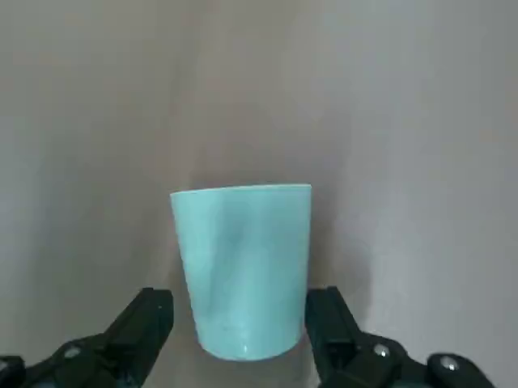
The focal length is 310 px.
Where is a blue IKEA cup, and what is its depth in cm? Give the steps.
Position in the image: (244, 234)
Endpoints: (240, 187), (251, 359)
Apparent span = sqrt((251 - 240)^2 + (359 - 187)^2) = 172 px
Real span: about 8.1 cm
Distance = focal length * real span / apparent span = 310 * 8.1 / 172 = 14.6 cm
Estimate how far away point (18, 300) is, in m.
0.222
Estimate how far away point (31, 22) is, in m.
0.254
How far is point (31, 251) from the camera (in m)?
0.226
